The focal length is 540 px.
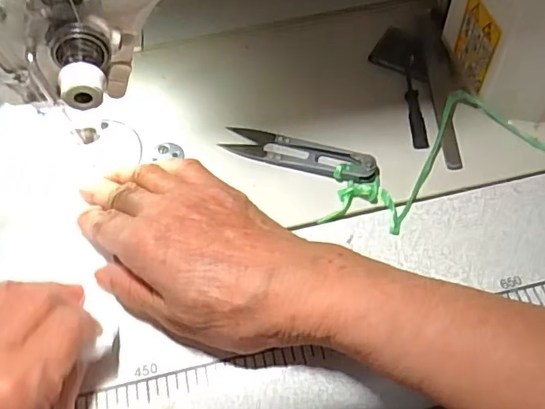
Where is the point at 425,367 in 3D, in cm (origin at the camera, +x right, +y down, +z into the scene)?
(6.7, 7.2, 23.4)

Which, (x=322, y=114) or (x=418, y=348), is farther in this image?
(x=322, y=114)

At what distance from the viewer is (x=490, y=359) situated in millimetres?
226

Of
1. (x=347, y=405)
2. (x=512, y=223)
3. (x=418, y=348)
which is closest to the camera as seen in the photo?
(x=418, y=348)

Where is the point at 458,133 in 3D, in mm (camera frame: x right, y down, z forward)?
(121, -46, 346)

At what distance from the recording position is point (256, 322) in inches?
9.77

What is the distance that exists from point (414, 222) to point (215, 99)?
0.521ft

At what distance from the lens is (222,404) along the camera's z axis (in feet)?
0.875

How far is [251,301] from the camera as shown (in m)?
0.248

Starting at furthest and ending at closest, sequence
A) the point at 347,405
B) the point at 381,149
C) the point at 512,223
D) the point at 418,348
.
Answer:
the point at 381,149 → the point at 512,223 → the point at 347,405 → the point at 418,348

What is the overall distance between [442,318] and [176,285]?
0.122 m

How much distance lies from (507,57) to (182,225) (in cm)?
21.4

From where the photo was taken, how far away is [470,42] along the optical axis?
0.343 meters

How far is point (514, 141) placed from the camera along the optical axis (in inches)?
13.35

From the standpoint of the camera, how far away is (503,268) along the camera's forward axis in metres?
0.295

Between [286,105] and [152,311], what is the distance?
17.1 centimetres

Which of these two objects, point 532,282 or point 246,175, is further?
point 246,175

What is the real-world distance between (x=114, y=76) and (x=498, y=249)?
230 millimetres

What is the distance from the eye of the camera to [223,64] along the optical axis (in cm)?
39.0

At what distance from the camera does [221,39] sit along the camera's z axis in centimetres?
40.5

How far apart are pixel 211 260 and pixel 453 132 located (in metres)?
0.186

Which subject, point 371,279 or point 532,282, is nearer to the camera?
point 371,279

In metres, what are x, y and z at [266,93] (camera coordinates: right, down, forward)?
(-0.004, -0.077, 0.375)
